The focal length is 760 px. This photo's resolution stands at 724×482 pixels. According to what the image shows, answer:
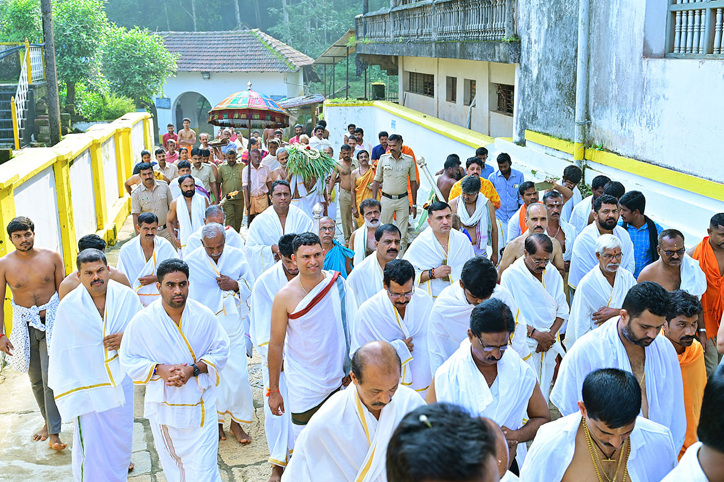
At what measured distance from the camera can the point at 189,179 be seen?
30.8 feet

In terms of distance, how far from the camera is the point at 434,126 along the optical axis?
658 inches

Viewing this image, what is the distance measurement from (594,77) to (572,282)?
15.1 feet

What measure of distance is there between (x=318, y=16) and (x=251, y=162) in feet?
107

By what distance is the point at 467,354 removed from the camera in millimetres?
4004

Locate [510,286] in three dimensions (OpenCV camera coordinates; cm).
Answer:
(115, 36, 593)

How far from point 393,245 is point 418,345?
0.94 metres

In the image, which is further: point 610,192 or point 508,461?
point 610,192

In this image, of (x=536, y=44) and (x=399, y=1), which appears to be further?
(x=399, y=1)

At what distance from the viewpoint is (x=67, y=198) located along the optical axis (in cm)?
1152

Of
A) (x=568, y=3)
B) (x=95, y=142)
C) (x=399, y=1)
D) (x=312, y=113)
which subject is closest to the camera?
(x=568, y=3)

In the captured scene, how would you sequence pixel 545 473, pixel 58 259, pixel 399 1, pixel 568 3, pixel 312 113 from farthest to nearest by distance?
1. pixel 312 113
2. pixel 399 1
3. pixel 568 3
4. pixel 58 259
5. pixel 545 473

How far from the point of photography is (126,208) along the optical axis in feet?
56.2

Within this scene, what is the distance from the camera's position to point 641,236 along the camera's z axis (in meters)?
7.07

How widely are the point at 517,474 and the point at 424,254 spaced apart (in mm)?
2498

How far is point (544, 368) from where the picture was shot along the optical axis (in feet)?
19.9

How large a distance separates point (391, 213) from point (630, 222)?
5.06 metres

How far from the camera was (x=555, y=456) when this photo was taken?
10.7ft

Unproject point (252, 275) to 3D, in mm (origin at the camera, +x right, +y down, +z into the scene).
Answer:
(-1032, 324, 7199)

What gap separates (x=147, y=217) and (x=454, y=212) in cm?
324

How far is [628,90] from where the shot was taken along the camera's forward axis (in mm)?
9500

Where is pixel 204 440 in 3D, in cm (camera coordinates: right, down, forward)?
(-107, 136, 520)

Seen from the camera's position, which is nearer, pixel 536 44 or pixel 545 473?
pixel 545 473
